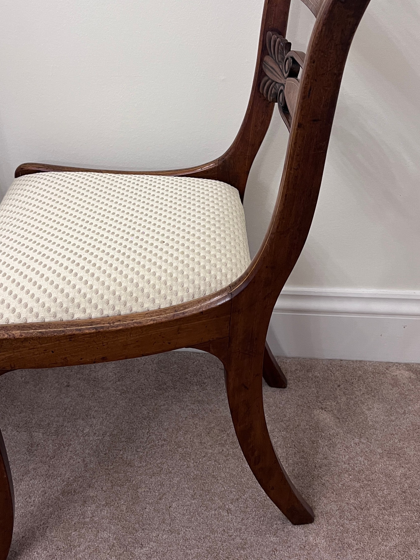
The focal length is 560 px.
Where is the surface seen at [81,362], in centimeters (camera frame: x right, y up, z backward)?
(-16, -10, -71)

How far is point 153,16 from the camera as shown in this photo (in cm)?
93

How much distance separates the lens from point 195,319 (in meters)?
0.71

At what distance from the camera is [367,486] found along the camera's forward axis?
3.48ft

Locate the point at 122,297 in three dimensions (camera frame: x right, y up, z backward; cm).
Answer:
(-11, -2, -71)

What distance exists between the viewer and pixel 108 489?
3.39 feet

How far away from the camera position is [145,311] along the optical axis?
71cm

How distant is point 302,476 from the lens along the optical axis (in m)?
1.07

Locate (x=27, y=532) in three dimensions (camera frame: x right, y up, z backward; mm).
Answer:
(-308, -423, -964)

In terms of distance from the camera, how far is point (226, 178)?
101 centimetres

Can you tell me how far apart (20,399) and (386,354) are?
818 mm

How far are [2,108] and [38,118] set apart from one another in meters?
0.07

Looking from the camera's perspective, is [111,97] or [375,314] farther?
[375,314]

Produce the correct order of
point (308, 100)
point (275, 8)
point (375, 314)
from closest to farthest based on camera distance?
point (308, 100), point (275, 8), point (375, 314)

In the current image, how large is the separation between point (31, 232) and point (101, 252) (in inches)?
4.7

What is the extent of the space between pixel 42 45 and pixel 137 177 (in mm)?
299

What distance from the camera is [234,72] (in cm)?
98

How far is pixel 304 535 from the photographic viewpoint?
983 millimetres

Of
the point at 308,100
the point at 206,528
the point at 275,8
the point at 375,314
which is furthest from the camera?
the point at 375,314

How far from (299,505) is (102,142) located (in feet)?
2.41

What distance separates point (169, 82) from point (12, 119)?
0.31 meters

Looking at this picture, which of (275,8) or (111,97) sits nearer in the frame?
(275,8)

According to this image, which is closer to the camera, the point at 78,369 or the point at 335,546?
the point at 335,546
